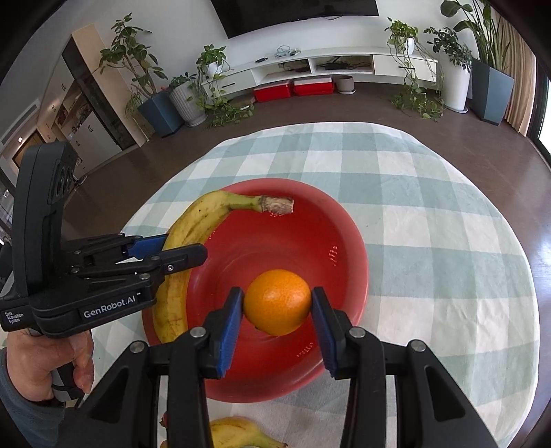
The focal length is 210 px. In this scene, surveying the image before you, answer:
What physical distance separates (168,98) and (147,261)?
2.461m

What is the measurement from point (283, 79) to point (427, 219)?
1.805 m

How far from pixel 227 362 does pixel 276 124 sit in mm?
1576

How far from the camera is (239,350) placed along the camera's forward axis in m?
0.165

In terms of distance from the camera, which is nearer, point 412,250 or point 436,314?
point 436,314

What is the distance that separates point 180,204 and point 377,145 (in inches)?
12.89

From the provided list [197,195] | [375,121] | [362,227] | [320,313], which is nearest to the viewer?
[320,313]

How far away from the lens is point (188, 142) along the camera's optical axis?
1.705 meters

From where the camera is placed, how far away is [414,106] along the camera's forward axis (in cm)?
108.4

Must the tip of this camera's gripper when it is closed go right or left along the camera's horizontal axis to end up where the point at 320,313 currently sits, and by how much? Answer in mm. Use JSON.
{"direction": "right", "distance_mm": 19}

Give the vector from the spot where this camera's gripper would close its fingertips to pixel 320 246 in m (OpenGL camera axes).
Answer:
(0.038, 0.030, -0.056)

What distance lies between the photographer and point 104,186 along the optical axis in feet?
6.868

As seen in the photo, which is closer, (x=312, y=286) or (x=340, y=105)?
(x=312, y=286)

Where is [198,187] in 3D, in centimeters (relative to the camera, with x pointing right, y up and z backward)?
(-13.0, 8.6, -33.1)

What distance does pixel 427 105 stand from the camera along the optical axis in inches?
40.03

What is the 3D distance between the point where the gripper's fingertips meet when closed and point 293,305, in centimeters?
2.6

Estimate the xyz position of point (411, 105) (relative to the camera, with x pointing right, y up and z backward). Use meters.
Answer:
(1.012, 1.003, -1.106)

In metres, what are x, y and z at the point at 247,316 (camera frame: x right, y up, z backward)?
(-0.017, -0.044, -0.114)

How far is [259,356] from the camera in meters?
0.156

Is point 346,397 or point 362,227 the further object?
point 362,227

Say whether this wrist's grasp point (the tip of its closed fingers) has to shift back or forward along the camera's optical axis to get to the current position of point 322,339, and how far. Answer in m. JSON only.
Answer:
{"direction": "back", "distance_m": 0.044}

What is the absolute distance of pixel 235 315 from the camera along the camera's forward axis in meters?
0.096

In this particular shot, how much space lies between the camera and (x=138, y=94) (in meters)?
1.670

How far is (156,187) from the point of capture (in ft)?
4.754

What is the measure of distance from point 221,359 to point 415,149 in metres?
0.349

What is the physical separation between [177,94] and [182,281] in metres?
2.182

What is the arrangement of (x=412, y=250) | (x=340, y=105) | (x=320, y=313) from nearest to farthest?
(x=320, y=313) < (x=412, y=250) < (x=340, y=105)
